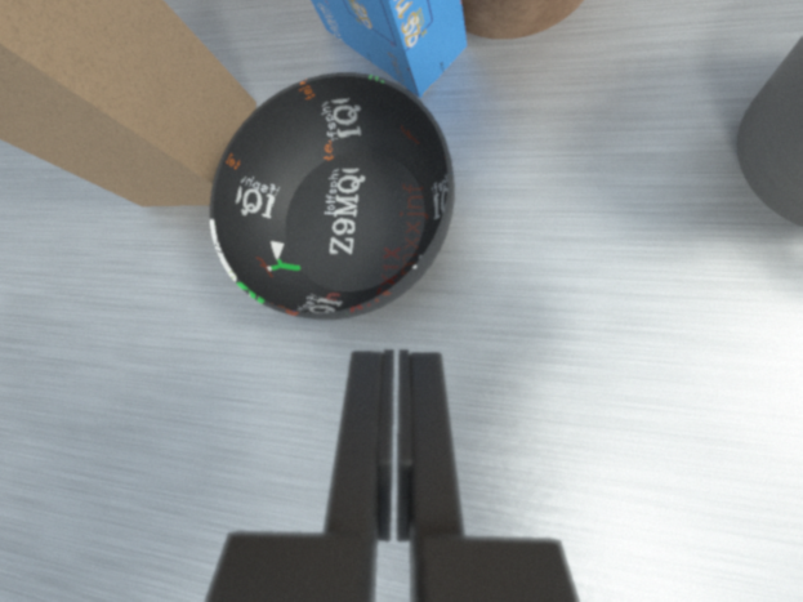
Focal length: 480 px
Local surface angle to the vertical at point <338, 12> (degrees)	0°
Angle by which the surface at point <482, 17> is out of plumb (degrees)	3°
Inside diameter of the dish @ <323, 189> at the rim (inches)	4.2 inches
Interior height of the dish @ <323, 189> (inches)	1.5 inches
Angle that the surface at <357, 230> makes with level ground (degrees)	0°
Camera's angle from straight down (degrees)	16°
